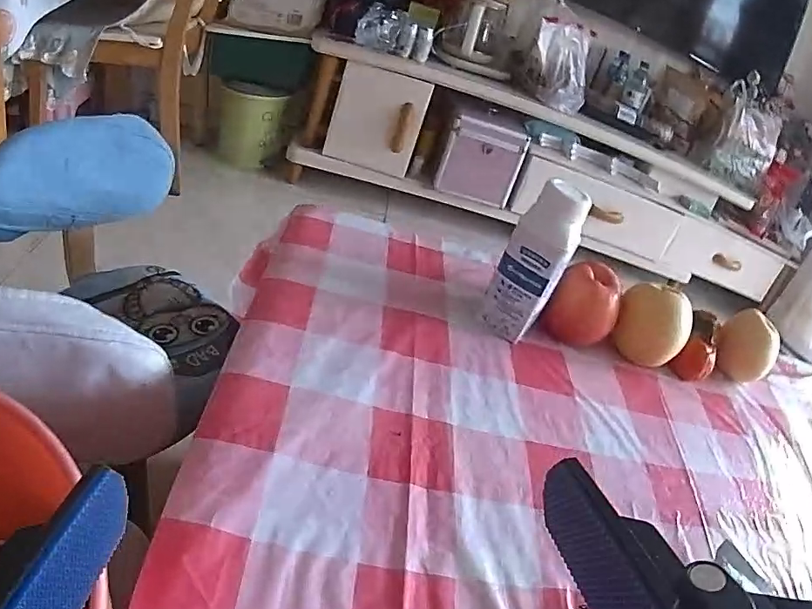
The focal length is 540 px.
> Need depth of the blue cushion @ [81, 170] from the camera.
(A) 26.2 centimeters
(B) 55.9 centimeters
B
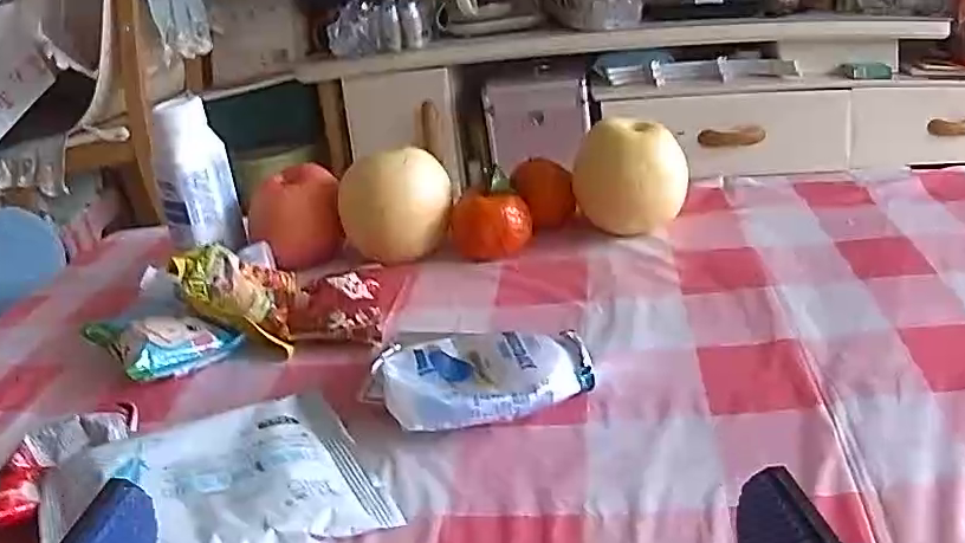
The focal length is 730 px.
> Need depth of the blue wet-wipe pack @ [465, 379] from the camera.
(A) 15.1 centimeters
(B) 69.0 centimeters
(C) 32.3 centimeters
C
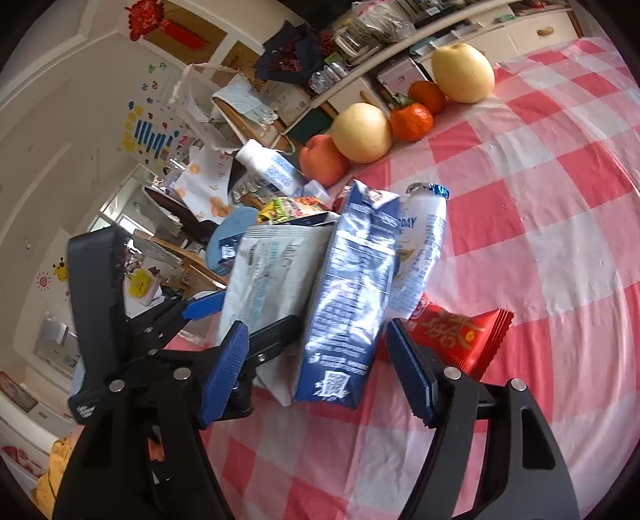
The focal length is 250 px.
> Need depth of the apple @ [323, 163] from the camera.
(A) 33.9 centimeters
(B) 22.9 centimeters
A
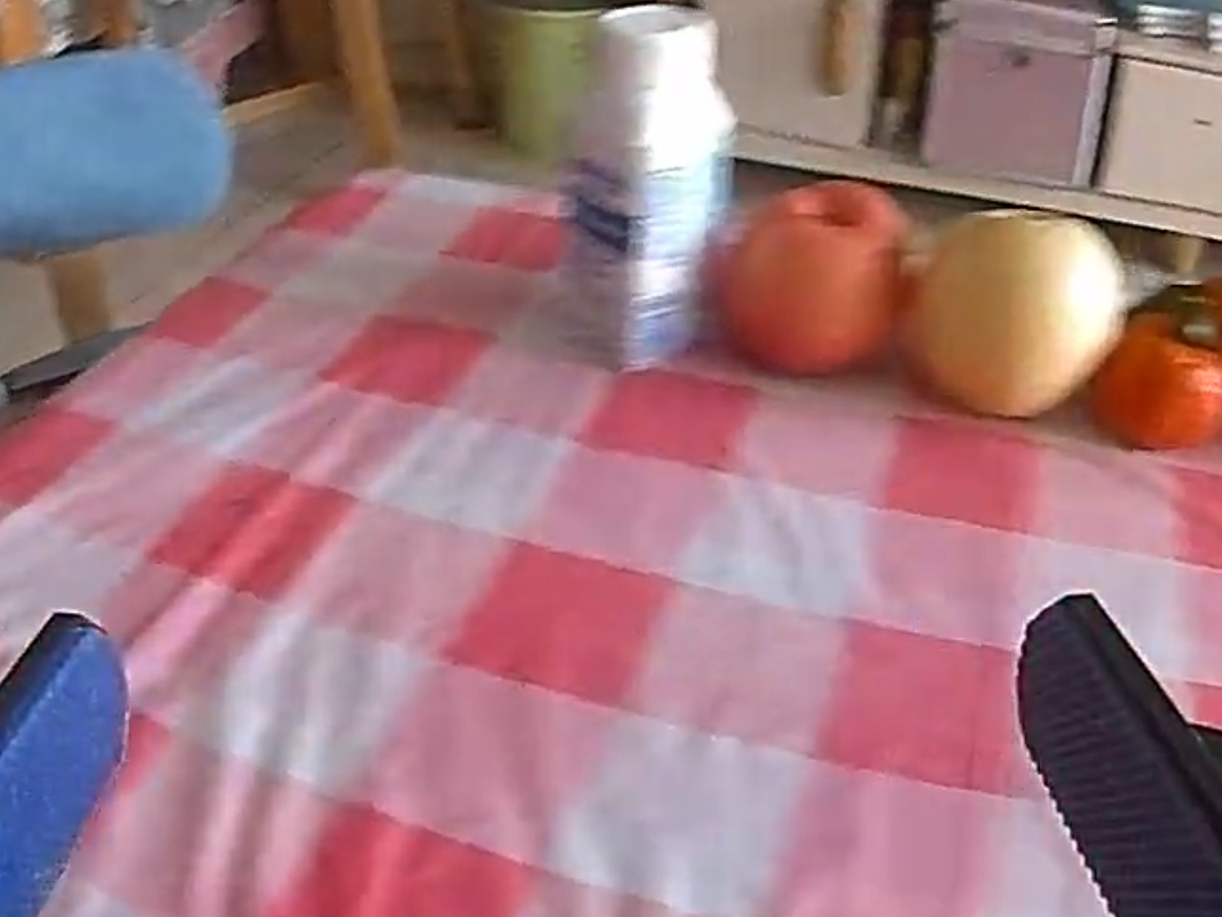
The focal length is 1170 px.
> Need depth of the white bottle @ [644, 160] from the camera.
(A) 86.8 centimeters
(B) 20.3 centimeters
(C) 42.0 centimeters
C
